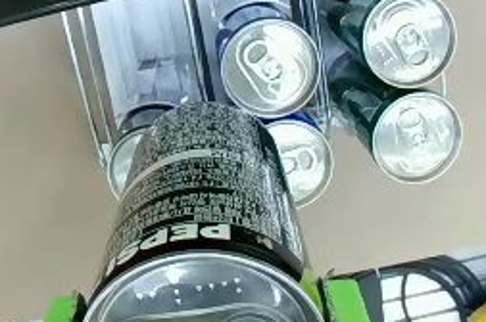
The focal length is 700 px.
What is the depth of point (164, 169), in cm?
17.6
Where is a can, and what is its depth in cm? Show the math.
Position in the image: (269, 56)
Edge pixels: (219, 60), (319, 60)
Span in the image = 319 - 219 = 100 px
Real span ≈ 5.2 cm
Depth = focal length × real span / span in the image = 700 × 5.2 / 100 = 36.4 cm
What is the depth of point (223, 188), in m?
0.159
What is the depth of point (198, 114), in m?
0.226
